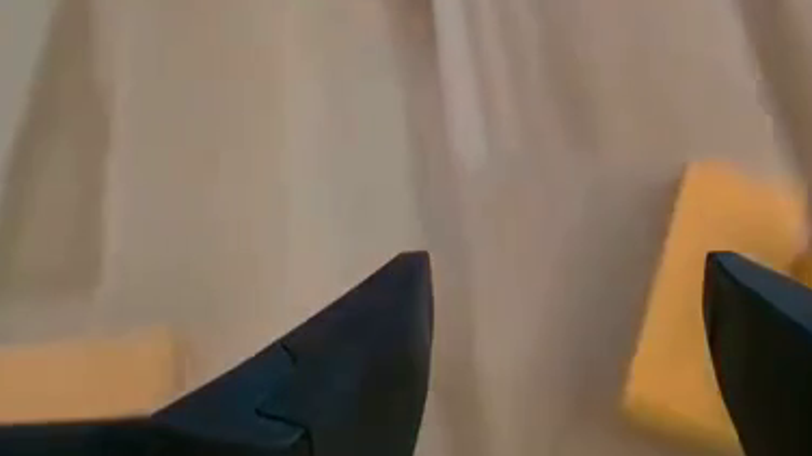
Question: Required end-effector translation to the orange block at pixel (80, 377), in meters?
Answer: left: 0.104, down: 0.042, forward: 0.029

